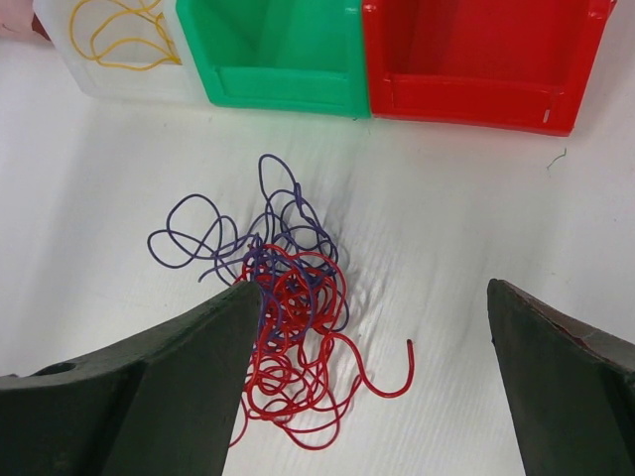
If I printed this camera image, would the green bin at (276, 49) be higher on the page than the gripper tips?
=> Yes
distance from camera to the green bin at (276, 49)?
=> 327 millimetres
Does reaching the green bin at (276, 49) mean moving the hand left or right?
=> Left
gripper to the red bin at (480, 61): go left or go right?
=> Right
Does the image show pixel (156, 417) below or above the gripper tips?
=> Below
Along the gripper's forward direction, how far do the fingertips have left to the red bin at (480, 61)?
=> 191 millimetres
